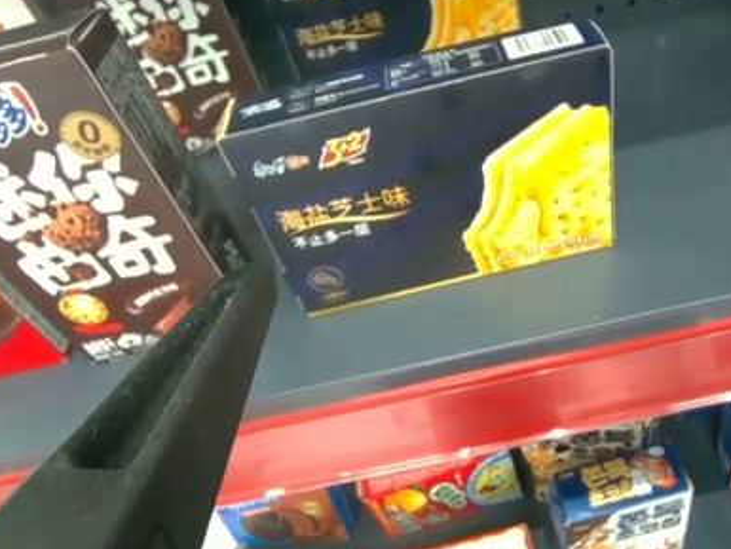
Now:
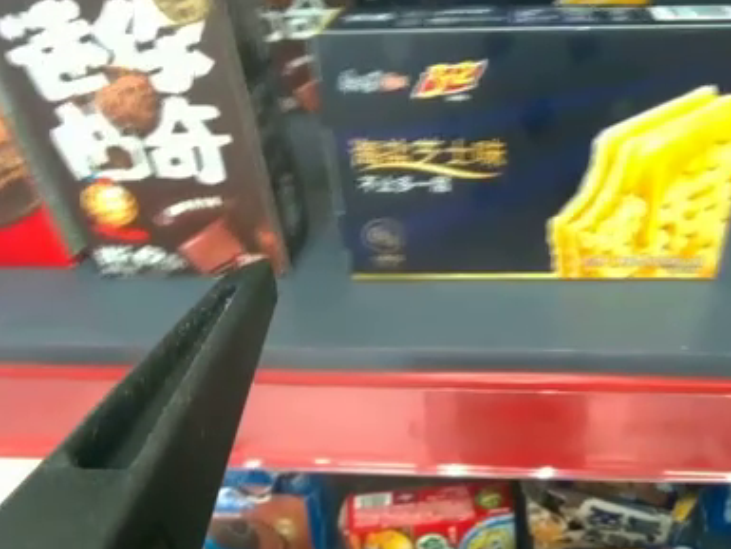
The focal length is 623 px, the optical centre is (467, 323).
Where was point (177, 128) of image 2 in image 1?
[124, 238]
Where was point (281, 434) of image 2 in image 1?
[286, 466]
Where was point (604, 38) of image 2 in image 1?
[465, 88]
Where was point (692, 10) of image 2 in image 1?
[539, 37]
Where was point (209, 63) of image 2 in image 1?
[134, 184]
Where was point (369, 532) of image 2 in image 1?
[385, 496]
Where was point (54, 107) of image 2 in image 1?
[14, 244]
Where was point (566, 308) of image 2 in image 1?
[494, 304]
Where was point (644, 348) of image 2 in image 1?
[562, 328]
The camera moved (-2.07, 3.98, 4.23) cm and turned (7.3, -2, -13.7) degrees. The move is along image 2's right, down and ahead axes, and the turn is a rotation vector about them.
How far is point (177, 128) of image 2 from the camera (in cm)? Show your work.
Match in image 1: (124, 238)
Lens distortion: small
Corrected for the turn = (124, 238) rotated by (-7.3, 2, 13.7) degrees = (176, 245)
Parallax in y = 245 - 128 = 117 px
Pixels from centre = 245 - 323 = -78 px
Depth = (focal length · move down - pixels from centre · move ahead) / parallax = (623 · 3.98 - (-78) · 4.23) / 117 = (2479.54 - (-329.94)) / 117 = 2809.48 / 117 = 24.0 cm
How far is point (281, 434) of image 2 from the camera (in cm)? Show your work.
Match in image 1: (286, 466)
Lens distortion: small
Corrected for the turn = (286, 466) rotated by (-7.3, 2, 13.7) degrees = (265, 503)
Parallax in y = 503 - 434 = 69 px
Pixels from centre = 503 - 323 = 180 px
Depth = (focal length · move down - pixels from centre · move ahead) / parallax = (623 · 3.98 - 180 · 4.23) / 69 = (2479.54 - 761.4) / 69 = 1718.14 / 69 = 24.9 cm
